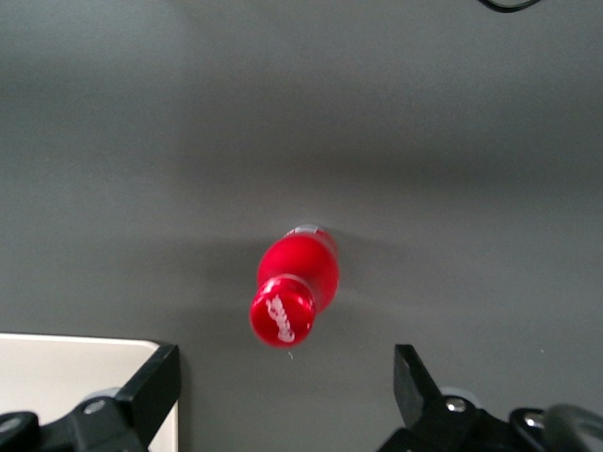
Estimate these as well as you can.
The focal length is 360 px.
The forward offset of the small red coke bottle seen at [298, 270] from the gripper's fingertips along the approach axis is 2.9 cm.
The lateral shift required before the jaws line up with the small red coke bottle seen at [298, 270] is 0.6 cm right.
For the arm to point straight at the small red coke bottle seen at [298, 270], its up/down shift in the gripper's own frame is 2.8 cm up.
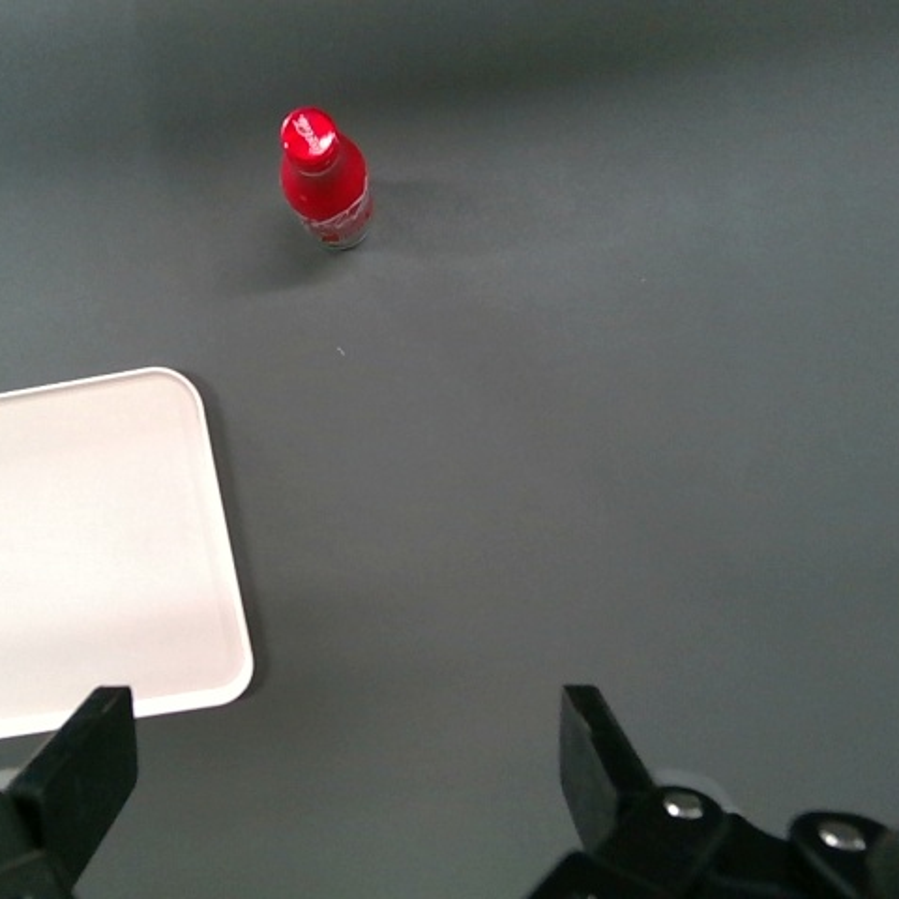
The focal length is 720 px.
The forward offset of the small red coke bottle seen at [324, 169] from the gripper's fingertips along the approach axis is 24.9 cm.
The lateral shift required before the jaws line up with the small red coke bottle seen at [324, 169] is 2.3 cm left.
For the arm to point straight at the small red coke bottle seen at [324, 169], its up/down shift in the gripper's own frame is 17.1 cm up.
